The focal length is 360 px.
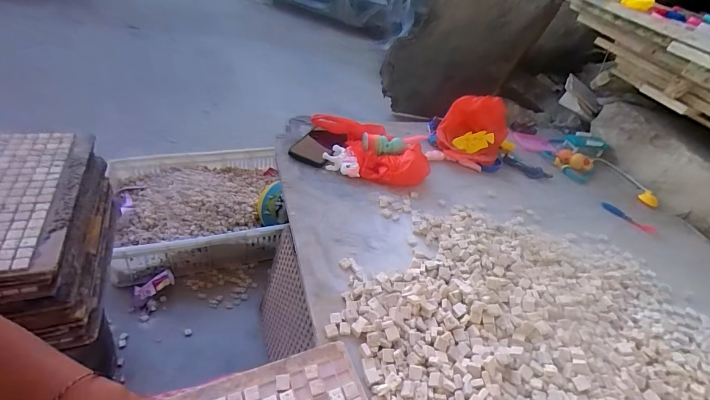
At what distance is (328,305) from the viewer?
522mm

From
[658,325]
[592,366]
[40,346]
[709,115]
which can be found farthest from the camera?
[709,115]

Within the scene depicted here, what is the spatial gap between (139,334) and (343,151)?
69.7 cm

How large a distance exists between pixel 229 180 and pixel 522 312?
1016 mm

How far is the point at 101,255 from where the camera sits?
1.989 feet

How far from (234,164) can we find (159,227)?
0.37 m

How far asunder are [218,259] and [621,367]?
0.98 metres

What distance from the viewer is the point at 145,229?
1030 mm

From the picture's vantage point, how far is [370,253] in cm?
61.7

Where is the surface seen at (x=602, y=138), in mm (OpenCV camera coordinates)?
(724, -180, 1064)

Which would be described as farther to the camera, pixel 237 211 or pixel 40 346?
pixel 237 211

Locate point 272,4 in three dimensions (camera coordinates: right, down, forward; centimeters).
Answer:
(-57.3, -136.0, 253.3)

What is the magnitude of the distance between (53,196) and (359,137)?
548 millimetres

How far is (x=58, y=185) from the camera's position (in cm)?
53.7

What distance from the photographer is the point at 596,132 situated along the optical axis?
109.8cm

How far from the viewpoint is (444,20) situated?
1.29m

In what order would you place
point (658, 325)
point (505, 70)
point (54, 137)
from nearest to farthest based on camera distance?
point (658, 325), point (54, 137), point (505, 70)

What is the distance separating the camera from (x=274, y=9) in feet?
8.38

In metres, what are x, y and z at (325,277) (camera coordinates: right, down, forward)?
(-0.045, 0.119, 0.560)

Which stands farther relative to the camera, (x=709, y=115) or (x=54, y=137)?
(x=709, y=115)

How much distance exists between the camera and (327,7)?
2.42 m

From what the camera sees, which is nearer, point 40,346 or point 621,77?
point 40,346

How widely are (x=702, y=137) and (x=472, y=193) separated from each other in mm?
729
